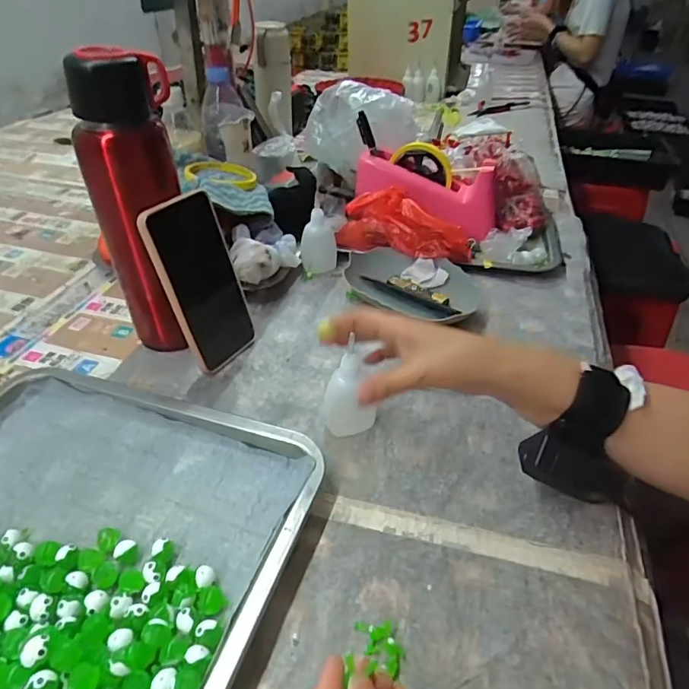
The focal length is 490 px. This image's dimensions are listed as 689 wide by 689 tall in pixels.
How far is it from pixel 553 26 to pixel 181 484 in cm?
191.3

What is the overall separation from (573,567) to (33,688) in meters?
0.327

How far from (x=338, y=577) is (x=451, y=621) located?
2.99 inches

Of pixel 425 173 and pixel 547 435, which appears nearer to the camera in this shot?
pixel 547 435

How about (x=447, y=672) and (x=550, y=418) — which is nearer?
(x=447, y=672)

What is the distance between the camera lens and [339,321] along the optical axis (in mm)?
398

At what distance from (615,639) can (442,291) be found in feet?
1.209

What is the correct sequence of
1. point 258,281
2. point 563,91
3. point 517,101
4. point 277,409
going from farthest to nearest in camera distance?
point 563,91 → point 517,101 → point 258,281 → point 277,409

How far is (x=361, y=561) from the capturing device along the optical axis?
33.8 centimetres

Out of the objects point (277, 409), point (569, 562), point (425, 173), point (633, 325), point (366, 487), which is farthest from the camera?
point (633, 325)

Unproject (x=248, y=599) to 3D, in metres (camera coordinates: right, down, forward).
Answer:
(-0.060, 0.158, 0.306)

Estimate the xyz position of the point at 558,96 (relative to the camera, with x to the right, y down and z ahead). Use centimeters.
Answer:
(74.3, -86.1, 171.0)

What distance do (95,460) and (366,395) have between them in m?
0.234

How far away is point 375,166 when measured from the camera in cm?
66.7

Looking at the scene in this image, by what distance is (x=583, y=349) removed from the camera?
508 millimetres

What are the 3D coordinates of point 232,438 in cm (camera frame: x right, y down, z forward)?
(-9.3, 7.8, 40.9)

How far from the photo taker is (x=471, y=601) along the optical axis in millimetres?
317

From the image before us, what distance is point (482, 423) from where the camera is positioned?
0.434 metres

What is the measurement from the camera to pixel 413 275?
0.602 metres

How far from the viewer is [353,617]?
31.1 centimetres

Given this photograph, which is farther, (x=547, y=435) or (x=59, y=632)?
(x=547, y=435)

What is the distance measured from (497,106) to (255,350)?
104.7cm

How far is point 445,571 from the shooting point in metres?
0.332
